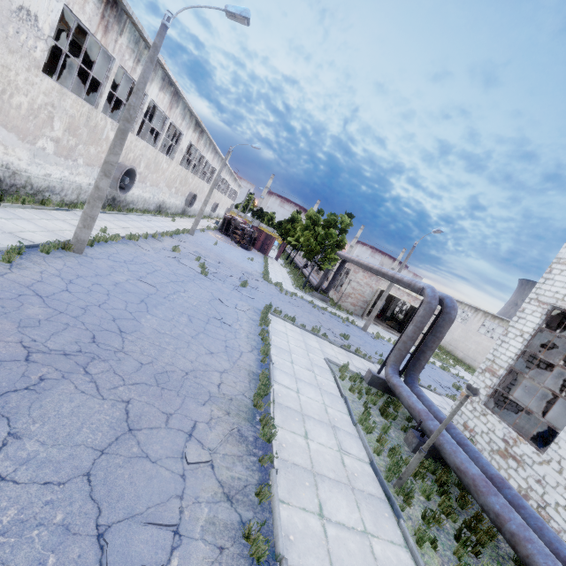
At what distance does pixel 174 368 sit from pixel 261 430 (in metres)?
2.70

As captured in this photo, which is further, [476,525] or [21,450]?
[476,525]

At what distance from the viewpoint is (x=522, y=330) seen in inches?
489

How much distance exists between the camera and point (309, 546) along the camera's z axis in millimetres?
4703

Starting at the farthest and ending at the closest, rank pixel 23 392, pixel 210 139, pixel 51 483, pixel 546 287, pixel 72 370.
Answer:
pixel 210 139 → pixel 546 287 → pixel 72 370 → pixel 23 392 → pixel 51 483

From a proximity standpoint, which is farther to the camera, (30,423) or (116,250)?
(116,250)

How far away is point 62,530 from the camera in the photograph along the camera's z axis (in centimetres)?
340

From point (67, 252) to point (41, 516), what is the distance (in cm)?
951

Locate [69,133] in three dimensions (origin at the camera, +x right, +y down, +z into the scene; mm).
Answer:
(-10330, -7207, 13688)

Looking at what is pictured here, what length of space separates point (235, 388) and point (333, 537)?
3.87 metres

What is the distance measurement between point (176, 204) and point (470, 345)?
143ft

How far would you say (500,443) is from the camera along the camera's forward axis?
36.5 feet

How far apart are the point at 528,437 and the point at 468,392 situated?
1259cm

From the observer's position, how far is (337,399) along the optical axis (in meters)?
10.3

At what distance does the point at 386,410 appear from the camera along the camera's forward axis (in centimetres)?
1069

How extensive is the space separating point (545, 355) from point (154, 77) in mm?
26529

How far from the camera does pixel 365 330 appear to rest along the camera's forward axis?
2533 centimetres

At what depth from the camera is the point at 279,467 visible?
5.98 meters

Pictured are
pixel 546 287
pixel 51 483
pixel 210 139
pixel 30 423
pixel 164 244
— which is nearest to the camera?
pixel 51 483

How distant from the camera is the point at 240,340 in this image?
35.5 feet

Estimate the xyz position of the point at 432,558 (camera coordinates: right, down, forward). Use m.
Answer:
(3.02, 5.59, 5.74)

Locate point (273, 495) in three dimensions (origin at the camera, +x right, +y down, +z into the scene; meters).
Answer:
(-0.16, 3.78, 5.02)

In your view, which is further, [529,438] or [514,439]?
[529,438]
